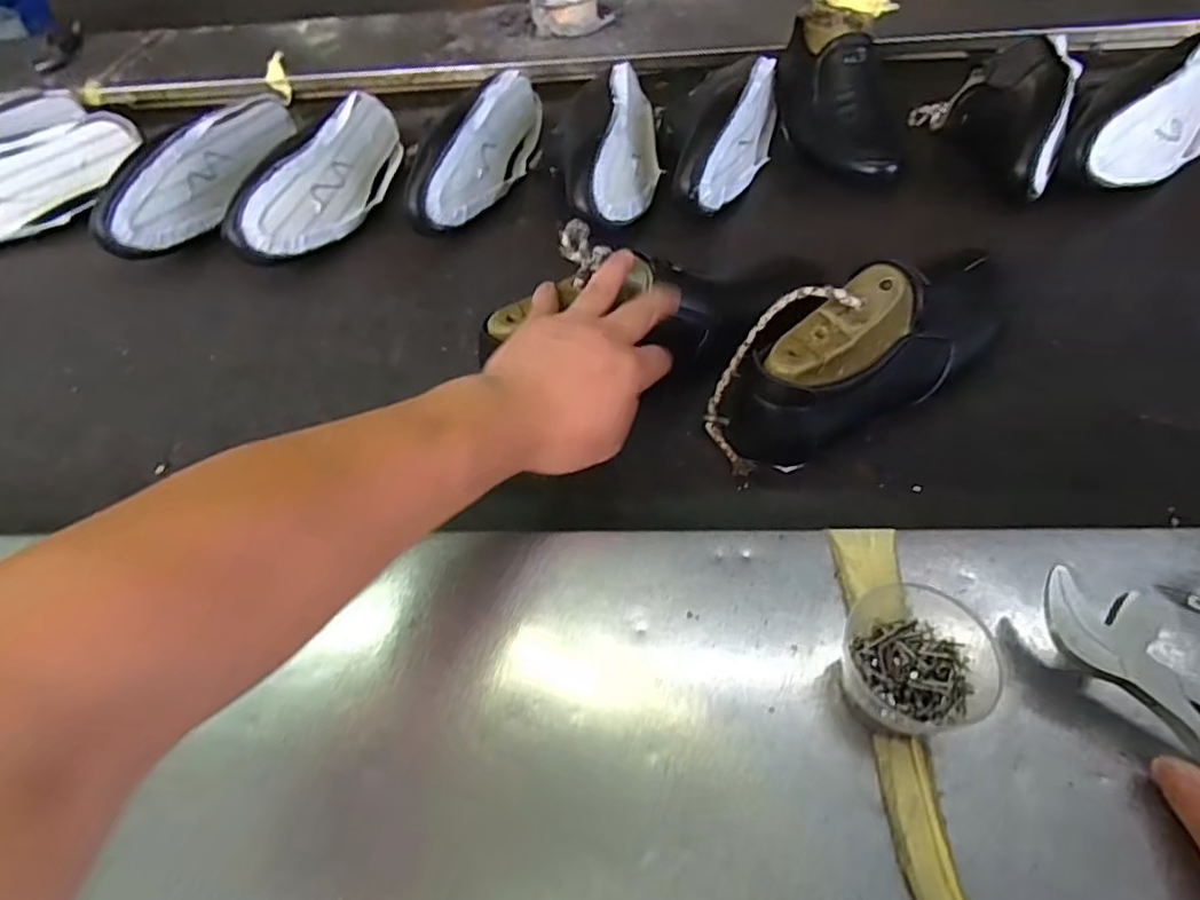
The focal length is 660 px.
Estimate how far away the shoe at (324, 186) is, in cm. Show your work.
Opposite edges: (231, 244), (397, 122)
Physical size parallel to the image plane: about 20.7 cm
Apparent size = sqrt((397 - 231)^2 + (244 - 122)^2) = 206 px
Depth = focal length * physical size / apparent size = 660 * 20.7 / 206 = 66.3 cm
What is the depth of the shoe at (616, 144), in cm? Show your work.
Opposite edges: (609, 67), (629, 225)
Physical size parallel to the image plane: about 15.6 cm
Apparent size = sqrt((629 - 609)^2 + (225 - 67)^2) = 159 px
Depth = focal length * physical size / apparent size = 660 * 15.6 / 159 = 64.8 cm
